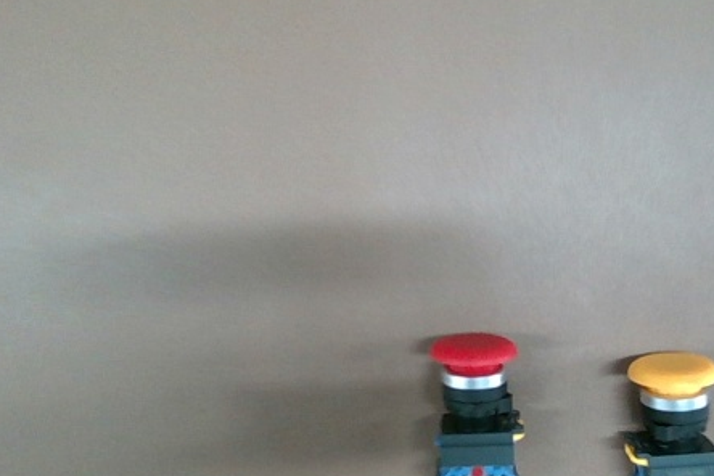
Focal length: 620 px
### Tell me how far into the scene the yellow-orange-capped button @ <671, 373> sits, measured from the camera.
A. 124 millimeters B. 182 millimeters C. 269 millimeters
C. 269 millimeters

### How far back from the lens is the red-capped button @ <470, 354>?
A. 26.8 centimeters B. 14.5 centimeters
A. 26.8 centimeters

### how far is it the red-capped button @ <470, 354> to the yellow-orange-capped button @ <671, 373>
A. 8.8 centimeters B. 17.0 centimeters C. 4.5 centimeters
A. 8.8 centimeters

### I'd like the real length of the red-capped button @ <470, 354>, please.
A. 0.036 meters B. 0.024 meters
A. 0.036 meters

